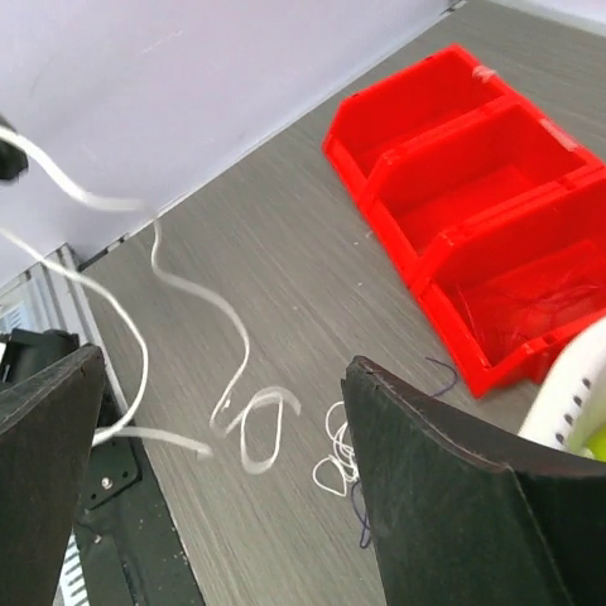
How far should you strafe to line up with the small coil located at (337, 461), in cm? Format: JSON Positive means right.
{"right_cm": 9.7}
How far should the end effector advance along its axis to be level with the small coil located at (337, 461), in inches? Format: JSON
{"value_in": 3.6}
